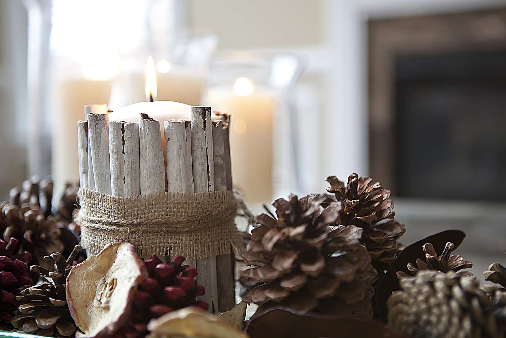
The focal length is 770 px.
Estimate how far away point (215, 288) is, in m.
0.463
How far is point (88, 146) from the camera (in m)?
0.456
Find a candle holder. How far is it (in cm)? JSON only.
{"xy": [161, 187], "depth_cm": 44.4}
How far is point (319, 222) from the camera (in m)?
0.409
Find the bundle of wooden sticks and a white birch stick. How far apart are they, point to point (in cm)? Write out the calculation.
Bundle of wooden sticks: at (161, 173), depth ≈ 44.2 cm
White birch stick: at (203, 186), depth ≈ 45.3 cm
Difference in the image plane ≈ 2.5 cm
Depth difference = 45.3 - 44.2 = 1.1 cm
Total distance = sqrt(difference in the image plane^2 + depth difference^2) = sqrt(2.5^2 + 1.1^2) = 2.7 cm
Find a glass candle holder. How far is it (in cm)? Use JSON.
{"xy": [256, 116], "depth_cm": 79.8}
